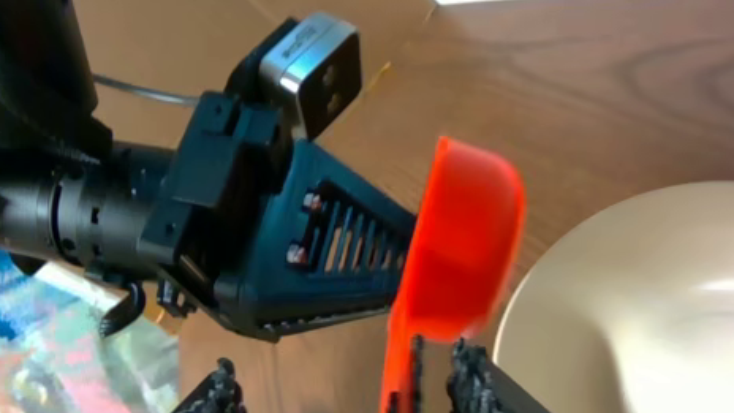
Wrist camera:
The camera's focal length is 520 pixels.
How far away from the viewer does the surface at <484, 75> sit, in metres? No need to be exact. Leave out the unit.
0.69
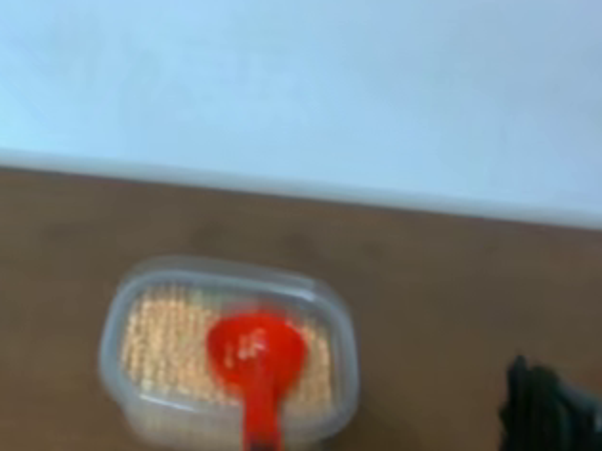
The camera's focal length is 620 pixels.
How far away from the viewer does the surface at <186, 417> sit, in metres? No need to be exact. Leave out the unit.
0.35
